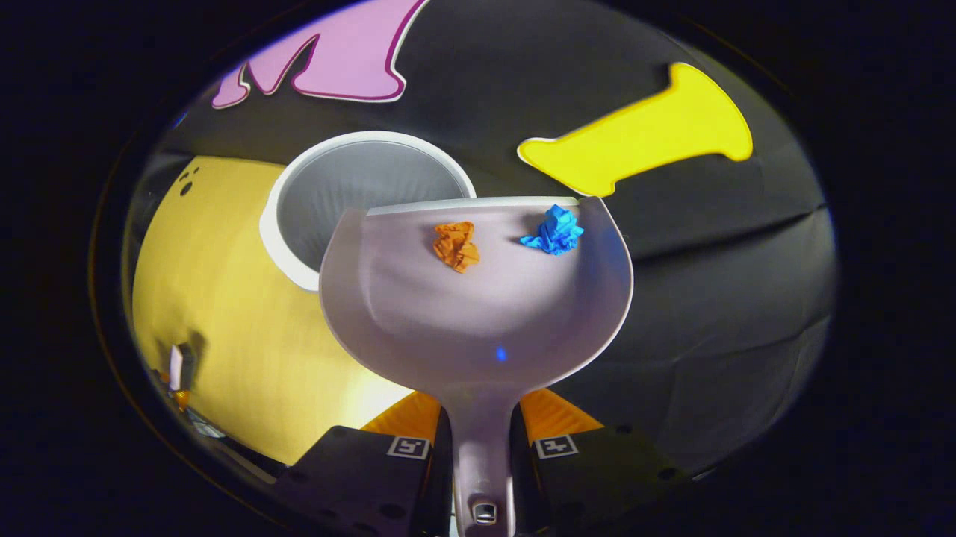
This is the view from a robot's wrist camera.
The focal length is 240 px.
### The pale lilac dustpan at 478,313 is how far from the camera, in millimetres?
The pale lilac dustpan at 478,313 sits about 162 millimetres away.

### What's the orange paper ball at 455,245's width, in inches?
About 1.2 inches.

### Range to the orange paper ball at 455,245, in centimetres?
The depth is 16.6 centimetres.

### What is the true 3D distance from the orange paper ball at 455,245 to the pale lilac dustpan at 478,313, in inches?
Around 2.2 inches, point to point.

